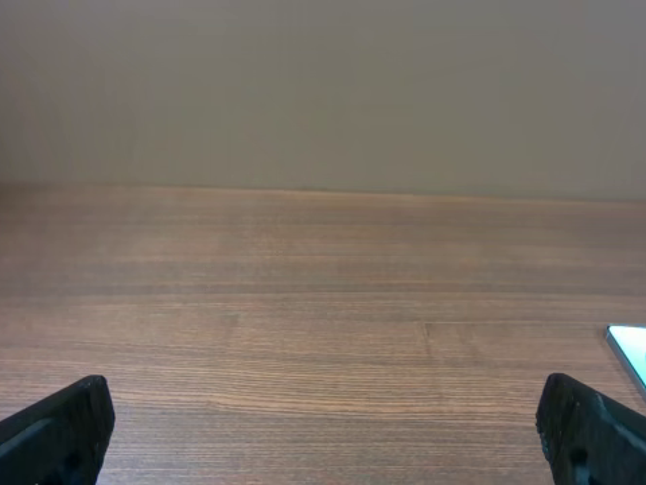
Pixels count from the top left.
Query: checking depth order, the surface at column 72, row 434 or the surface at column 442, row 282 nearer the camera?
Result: the surface at column 72, row 434
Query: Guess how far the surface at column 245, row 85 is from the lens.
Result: 58.1 centimetres
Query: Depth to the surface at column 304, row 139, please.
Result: 61.5 centimetres
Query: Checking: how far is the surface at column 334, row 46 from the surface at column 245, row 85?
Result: 12.7 centimetres
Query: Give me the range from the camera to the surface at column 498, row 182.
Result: 63.5 centimetres
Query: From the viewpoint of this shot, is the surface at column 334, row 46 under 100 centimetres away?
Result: yes
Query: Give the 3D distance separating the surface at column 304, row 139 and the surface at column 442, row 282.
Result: 29.1 centimetres
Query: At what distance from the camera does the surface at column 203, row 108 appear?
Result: 59.7 centimetres
